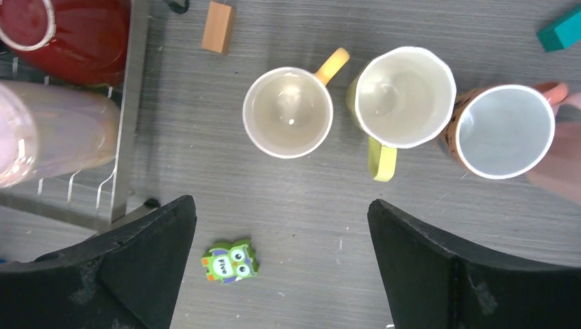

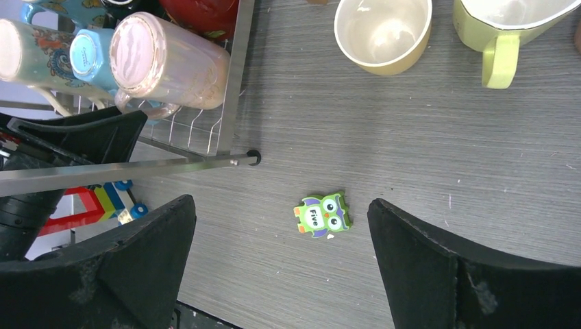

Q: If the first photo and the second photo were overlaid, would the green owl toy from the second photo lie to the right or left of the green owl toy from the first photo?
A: Right
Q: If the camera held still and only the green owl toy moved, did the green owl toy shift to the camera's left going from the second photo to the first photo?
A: Yes
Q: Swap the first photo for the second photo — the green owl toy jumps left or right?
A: Right
